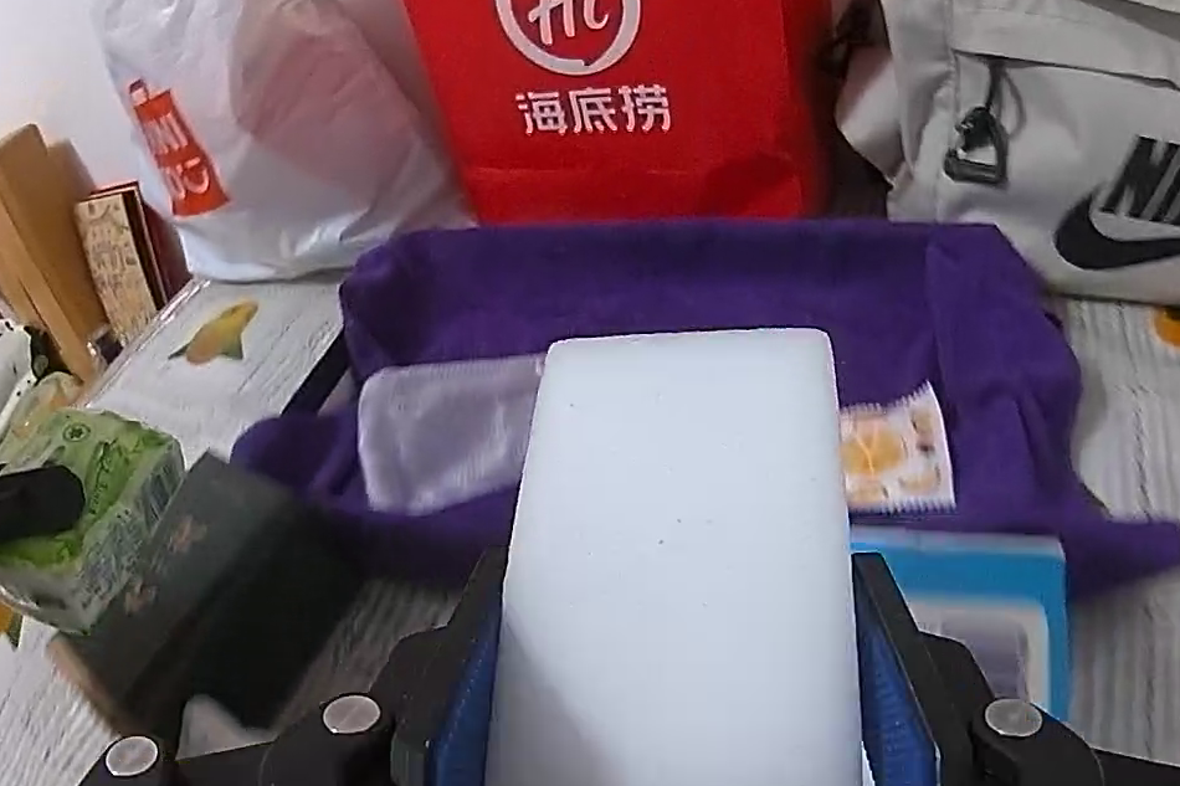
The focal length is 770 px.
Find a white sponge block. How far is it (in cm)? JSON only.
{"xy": [677, 687], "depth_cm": 9.0}
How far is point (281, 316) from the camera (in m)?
0.47
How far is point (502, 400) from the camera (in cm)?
35.6
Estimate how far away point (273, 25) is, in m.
0.37
